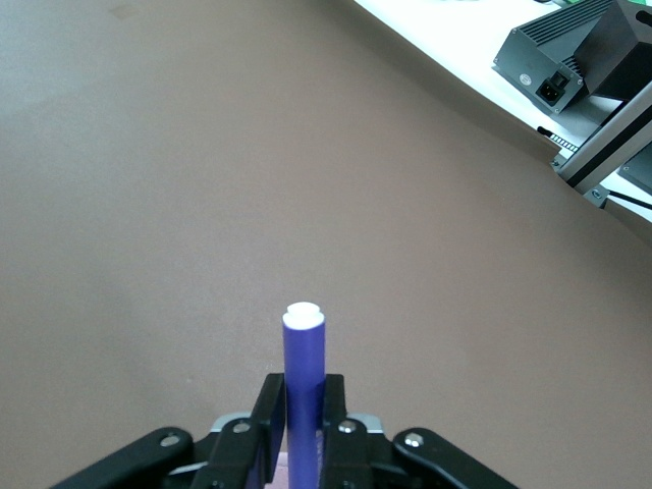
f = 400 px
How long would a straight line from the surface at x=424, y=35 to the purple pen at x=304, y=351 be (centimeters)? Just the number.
54.9
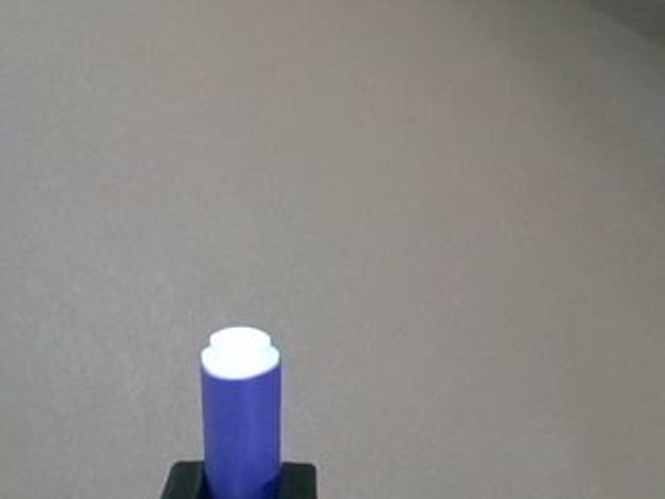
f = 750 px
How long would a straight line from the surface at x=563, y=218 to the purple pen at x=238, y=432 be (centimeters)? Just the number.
29.6
